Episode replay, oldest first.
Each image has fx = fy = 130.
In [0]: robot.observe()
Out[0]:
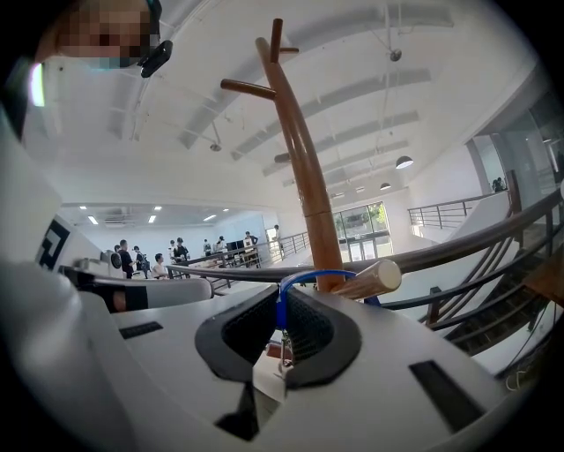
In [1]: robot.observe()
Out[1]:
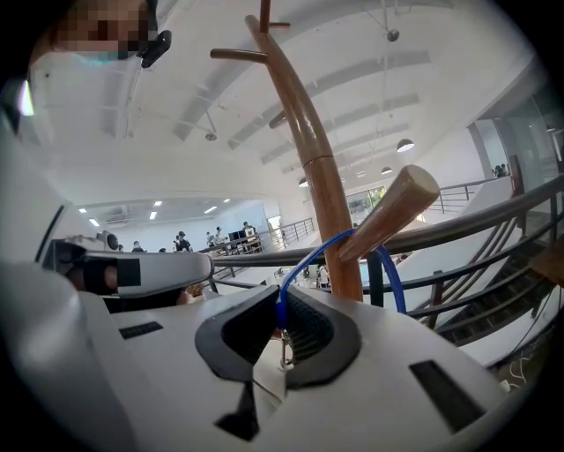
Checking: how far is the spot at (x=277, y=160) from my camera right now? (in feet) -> 16.1 ft
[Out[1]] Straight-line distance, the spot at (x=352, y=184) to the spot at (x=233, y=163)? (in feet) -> 16.9 ft
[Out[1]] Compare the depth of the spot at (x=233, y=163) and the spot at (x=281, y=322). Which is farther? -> the spot at (x=233, y=163)
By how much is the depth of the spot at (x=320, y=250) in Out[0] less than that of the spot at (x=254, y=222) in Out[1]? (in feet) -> 16.7 ft
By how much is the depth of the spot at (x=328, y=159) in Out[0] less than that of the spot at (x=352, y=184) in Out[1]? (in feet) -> 3.6 ft
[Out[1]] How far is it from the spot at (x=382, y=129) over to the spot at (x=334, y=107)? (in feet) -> 7.4 ft
